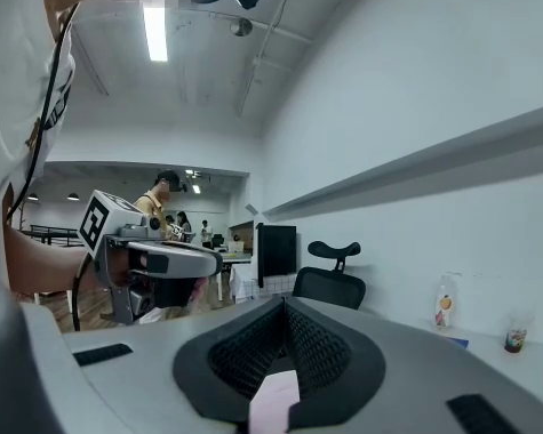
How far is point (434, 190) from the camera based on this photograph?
0.57 metres

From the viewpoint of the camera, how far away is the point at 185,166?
92.51 inches

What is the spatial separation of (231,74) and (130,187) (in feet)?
16.61

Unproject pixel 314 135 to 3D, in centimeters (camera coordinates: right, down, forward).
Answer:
(33.4, -64.7, 126.0)

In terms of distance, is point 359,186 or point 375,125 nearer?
point 375,125

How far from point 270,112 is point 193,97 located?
120.1 centimetres

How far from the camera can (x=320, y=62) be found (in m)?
1.16

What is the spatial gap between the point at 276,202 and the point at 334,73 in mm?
1404

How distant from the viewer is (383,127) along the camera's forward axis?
0.68 m

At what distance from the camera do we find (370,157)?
758 mm

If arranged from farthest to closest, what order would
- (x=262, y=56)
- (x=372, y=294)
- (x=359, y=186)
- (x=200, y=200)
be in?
(x=200, y=200)
(x=262, y=56)
(x=359, y=186)
(x=372, y=294)

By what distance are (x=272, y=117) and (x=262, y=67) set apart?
0.69 m

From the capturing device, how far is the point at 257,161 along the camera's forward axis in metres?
2.71

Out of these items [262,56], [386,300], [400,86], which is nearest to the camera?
[400,86]

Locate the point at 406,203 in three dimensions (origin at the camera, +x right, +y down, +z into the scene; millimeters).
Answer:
(660, -65, 706)

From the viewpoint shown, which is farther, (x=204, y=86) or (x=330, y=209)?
(x=204, y=86)

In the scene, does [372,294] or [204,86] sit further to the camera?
[204,86]

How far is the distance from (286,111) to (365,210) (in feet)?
5.05

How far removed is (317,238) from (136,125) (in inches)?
116.16

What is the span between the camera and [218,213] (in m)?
5.12

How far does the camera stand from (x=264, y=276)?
150.8 cm

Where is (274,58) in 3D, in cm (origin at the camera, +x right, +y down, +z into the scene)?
(0.1, -179.8, 156.1)

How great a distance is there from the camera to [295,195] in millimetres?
1543
